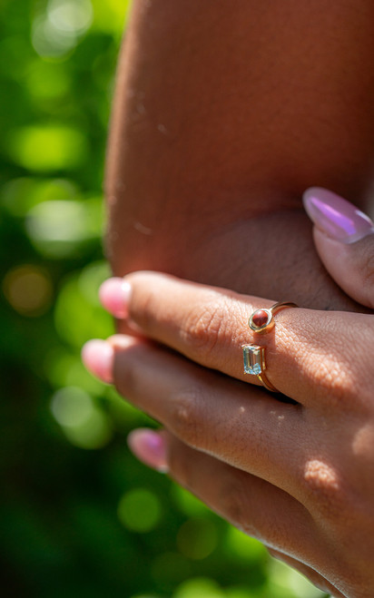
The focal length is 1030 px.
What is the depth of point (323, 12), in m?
0.278
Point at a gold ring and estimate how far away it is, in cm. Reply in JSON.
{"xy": [258, 351], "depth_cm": 27.5}
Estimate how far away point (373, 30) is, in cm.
27.7
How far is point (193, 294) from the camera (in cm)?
30.5
